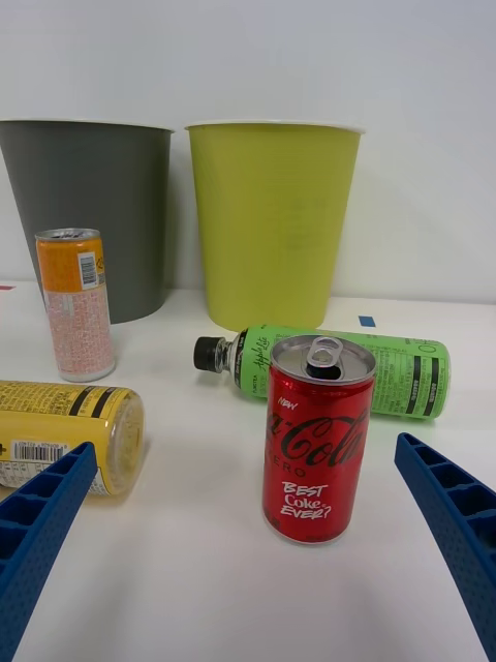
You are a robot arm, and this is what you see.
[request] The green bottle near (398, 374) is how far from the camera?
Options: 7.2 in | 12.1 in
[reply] 12.1 in
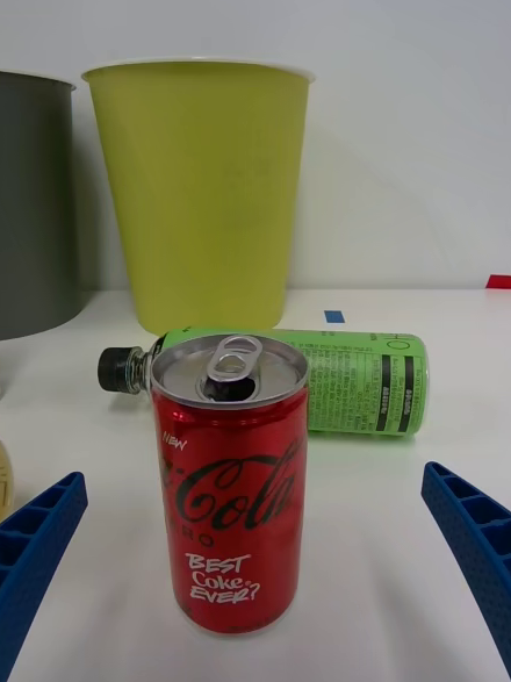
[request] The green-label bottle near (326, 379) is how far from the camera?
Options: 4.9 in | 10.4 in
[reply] 10.4 in
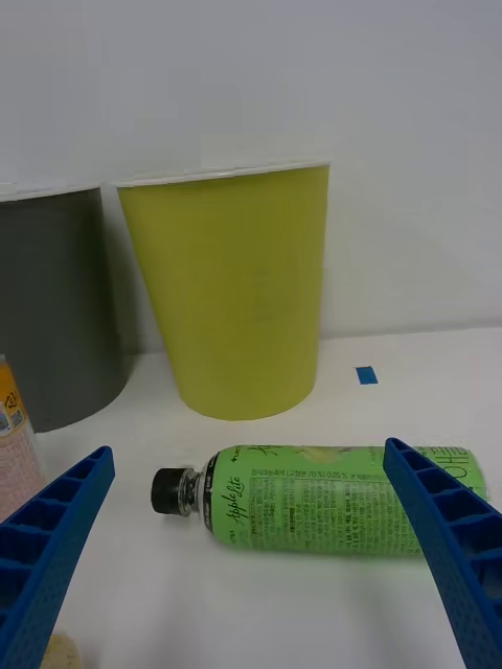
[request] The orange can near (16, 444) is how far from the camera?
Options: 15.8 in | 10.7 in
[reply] 10.7 in
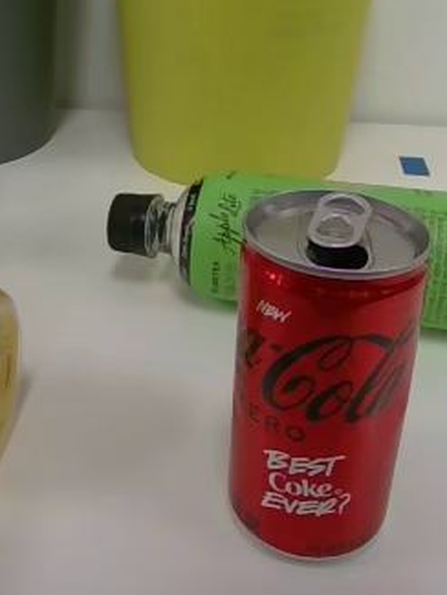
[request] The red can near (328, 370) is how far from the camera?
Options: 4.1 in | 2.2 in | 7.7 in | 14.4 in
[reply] 7.7 in
